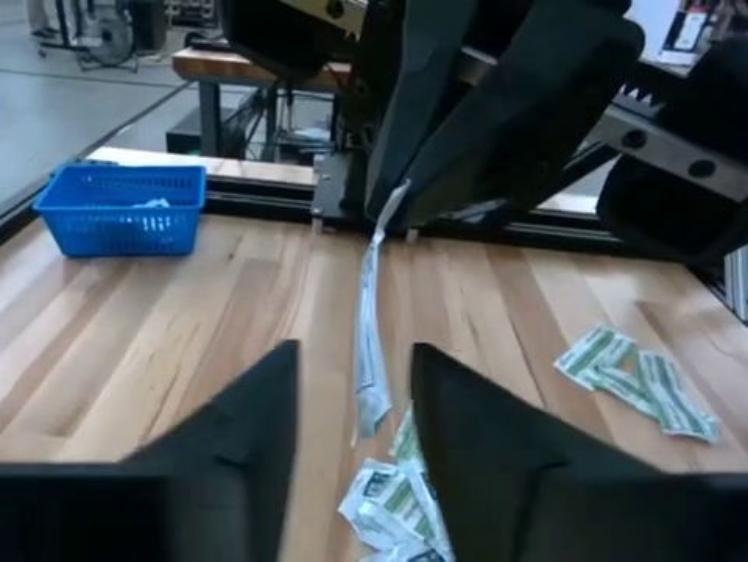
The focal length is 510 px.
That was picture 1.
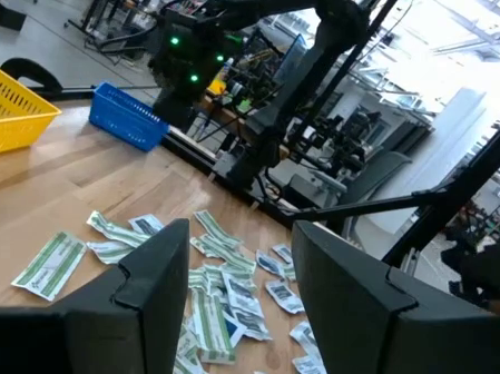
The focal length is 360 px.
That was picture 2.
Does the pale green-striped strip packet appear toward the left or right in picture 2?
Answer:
left
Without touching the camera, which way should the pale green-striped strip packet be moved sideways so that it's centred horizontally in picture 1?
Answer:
left
